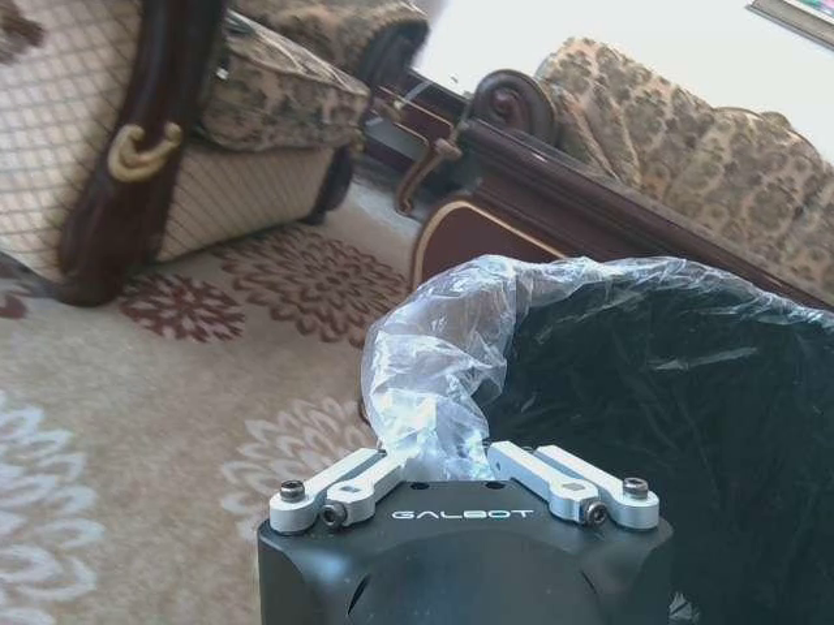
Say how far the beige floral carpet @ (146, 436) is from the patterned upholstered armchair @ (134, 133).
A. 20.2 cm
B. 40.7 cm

B.

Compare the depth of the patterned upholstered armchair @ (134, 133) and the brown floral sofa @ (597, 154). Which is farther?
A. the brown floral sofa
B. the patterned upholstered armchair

A.

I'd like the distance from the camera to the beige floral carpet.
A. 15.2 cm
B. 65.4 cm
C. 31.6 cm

B.

